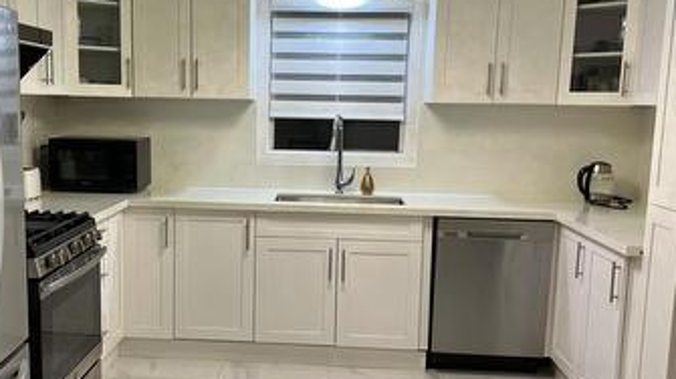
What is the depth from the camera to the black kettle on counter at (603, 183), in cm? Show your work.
Opposite edges: (592, 161), (621, 209)
Actual span parallel to the image plane: about 31.3 cm
Span in pixels = sqrt((621 - 592)^2 + (209 - 161)^2) = 56 px
Focal length: about 700 px
Distance from the camera = focal length * actual span / span in pixels = 700 * 31.3 / 56 = 391.2 cm
